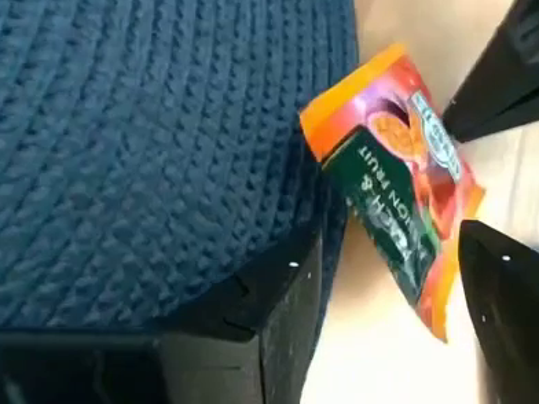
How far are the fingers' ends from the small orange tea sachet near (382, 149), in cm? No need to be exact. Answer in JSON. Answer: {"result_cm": 2}
